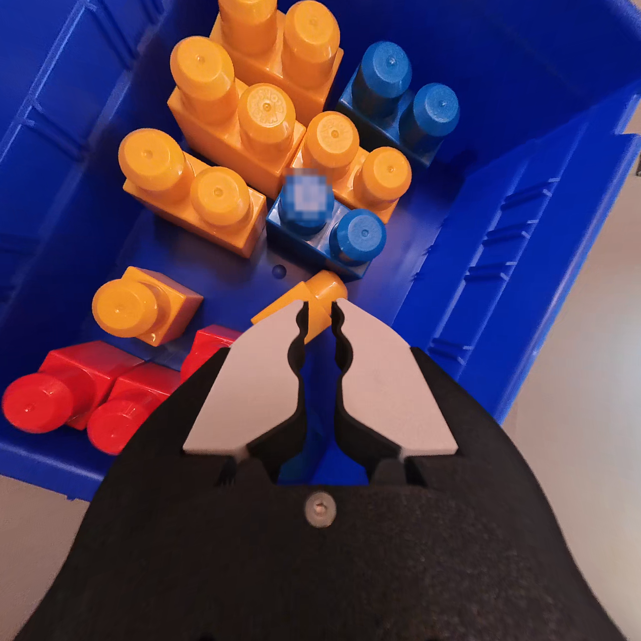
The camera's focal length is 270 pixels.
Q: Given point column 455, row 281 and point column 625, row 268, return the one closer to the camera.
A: Point column 455, row 281 sits closer.
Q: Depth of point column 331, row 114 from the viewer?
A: Maybe 131 millimetres.
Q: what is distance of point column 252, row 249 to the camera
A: It's about 176 millimetres away.
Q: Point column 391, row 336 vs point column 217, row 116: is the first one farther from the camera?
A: No.
